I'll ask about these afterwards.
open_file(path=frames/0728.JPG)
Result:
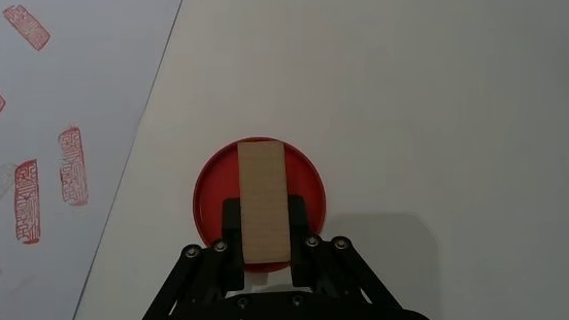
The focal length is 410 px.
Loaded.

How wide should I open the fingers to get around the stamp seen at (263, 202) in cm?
About 1.8 centimetres.

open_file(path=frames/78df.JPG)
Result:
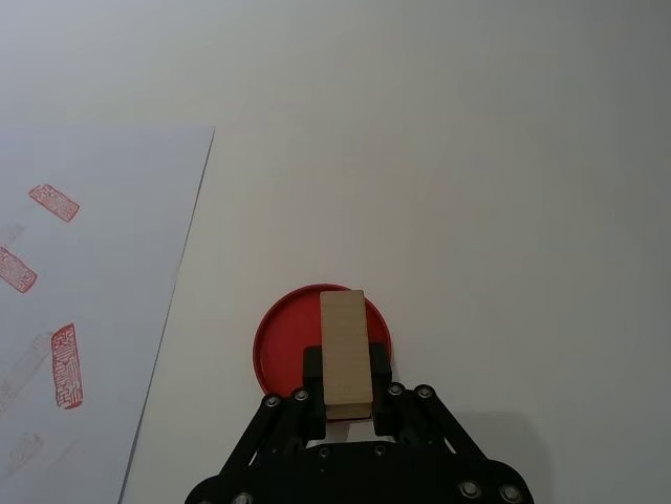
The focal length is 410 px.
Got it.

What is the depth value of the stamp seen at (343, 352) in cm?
About 15.6 centimetres.

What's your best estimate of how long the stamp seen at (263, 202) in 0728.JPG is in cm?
About 4.5 centimetres.

